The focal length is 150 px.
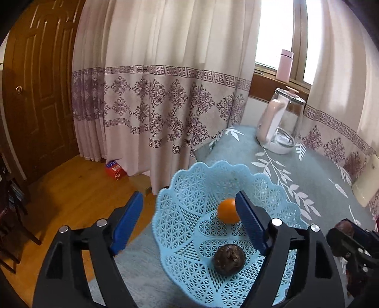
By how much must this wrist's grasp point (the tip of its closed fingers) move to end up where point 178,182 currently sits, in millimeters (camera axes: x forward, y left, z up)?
(54, 12, 0)

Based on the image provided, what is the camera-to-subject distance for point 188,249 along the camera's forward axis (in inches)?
5.93

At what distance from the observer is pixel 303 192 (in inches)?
10.40

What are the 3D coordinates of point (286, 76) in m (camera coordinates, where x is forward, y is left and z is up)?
(0.467, -0.439, 0.351)

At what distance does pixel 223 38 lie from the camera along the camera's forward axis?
0.449 metres

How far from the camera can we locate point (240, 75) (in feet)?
1.719

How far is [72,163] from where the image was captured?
1.211 m

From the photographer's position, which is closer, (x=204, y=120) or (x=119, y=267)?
(x=119, y=267)

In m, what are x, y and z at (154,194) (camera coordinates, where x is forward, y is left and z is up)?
(1.060, 0.257, -0.298)

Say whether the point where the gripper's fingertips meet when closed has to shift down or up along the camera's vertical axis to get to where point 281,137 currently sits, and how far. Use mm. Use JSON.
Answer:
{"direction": "up", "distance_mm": 94}

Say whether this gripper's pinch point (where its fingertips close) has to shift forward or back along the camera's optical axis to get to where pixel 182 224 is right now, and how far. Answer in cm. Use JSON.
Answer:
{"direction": "forward", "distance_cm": 4.1}

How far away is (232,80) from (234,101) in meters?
0.098

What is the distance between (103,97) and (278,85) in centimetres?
119.8

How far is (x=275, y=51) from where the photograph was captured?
0.529 metres

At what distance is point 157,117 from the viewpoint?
2.376 feet

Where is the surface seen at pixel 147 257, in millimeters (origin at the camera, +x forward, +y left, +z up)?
(144, 51, -128)

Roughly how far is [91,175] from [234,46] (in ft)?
4.720

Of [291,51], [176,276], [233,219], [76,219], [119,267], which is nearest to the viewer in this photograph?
[176,276]

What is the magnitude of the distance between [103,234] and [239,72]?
0.646 meters

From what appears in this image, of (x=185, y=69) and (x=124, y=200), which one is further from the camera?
(x=124, y=200)

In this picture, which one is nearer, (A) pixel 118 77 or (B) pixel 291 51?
(B) pixel 291 51

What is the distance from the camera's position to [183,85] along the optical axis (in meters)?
0.606

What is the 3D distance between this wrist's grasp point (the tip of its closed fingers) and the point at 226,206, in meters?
0.082

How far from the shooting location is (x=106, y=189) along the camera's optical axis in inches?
41.36

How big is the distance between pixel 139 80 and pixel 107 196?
884 millimetres

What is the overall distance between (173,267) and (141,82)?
0.891 meters

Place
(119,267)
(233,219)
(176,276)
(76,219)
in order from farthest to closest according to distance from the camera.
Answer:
(76,219), (233,219), (119,267), (176,276)
